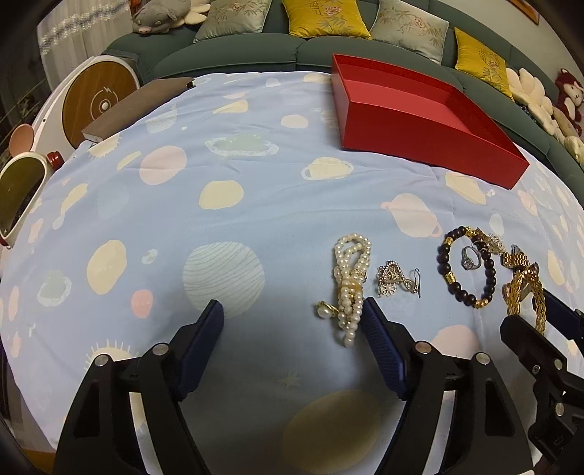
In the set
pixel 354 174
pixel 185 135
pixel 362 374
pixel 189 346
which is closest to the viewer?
pixel 189 346

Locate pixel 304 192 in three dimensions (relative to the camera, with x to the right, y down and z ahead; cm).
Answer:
(0.8, -3.9, 16.3)

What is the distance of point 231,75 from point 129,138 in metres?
0.238

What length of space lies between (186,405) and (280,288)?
8.7 centimetres

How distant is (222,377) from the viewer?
0.098 m

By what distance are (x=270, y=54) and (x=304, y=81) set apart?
606mm

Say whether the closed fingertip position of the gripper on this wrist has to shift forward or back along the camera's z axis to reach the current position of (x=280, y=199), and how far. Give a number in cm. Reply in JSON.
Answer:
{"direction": "forward", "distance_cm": 2.8}

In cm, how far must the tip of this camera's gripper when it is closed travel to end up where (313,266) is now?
2.6

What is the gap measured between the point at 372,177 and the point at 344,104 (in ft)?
0.248

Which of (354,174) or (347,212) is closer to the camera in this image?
(347,212)

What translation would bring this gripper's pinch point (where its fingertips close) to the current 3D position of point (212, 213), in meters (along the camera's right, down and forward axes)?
(-0.056, -0.057, 0.021)

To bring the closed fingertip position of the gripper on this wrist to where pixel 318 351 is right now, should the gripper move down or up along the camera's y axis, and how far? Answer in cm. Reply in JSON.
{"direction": "down", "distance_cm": 1.9}

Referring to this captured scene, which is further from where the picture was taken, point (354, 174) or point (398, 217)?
point (354, 174)

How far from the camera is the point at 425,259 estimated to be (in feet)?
0.443

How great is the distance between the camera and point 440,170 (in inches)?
7.29

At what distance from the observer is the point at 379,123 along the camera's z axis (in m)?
0.161

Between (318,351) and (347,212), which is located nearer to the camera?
(318,351)

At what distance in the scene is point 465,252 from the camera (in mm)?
136

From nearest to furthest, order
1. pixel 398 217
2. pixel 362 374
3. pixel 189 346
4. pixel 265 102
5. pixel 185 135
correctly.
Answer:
pixel 189 346
pixel 362 374
pixel 398 217
pixel 185 135
pixel 265 102

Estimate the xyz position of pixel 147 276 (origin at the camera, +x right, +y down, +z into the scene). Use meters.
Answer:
(-0.095, 0.020, 0.125)

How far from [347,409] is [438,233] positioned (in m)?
0.135

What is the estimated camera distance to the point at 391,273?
0.130m

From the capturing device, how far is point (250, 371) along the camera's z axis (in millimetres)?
101

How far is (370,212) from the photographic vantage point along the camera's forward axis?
0.506 feet

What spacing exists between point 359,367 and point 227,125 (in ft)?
0.818

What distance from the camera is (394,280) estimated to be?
12.7cm

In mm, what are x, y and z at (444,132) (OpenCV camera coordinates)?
(137, -102, 151)
